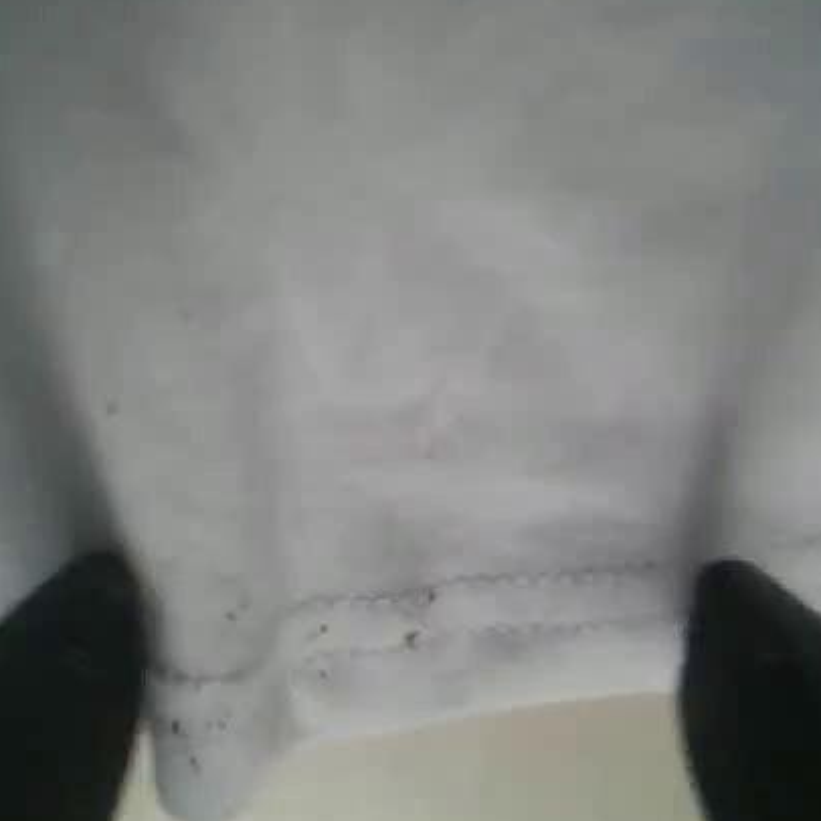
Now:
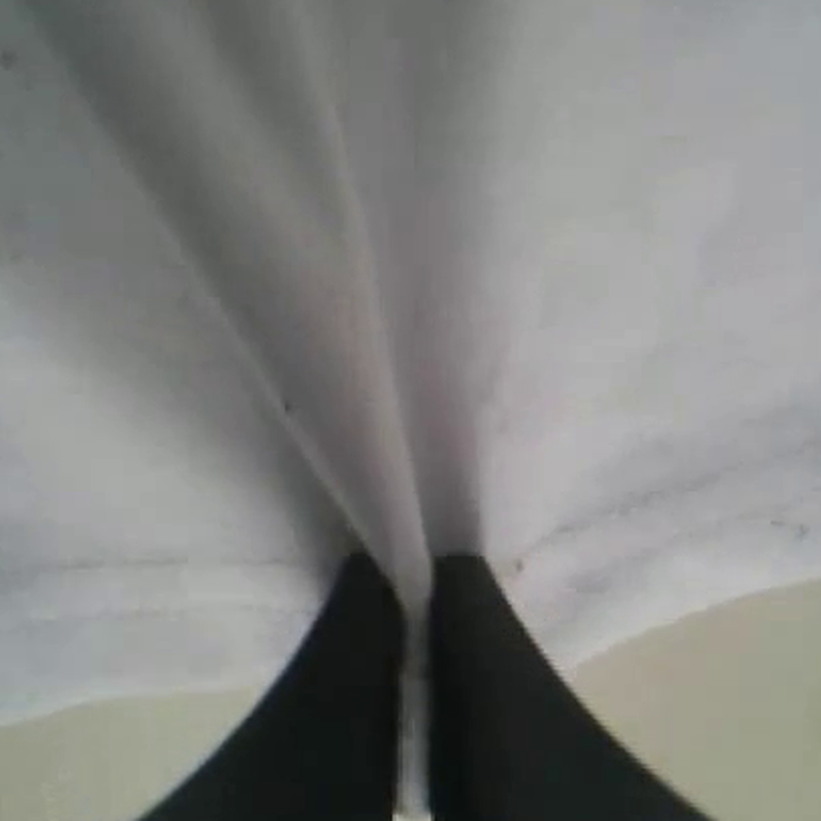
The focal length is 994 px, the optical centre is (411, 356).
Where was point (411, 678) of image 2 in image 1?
on the gripper
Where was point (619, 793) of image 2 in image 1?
on the gripper
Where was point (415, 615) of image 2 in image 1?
on the gripper
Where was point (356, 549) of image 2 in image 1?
moved
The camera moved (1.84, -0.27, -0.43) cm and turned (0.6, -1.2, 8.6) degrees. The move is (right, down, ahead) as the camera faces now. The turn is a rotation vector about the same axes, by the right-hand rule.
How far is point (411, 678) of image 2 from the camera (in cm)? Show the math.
Match in image 1: it moves with the camera, so can't triangulate
Estimated depth ≈ 11.2 cm
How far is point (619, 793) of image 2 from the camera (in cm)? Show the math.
Match in image 1: it moves with the camera, so can't triangulate
Estimated depth ≈ 7.1 cm
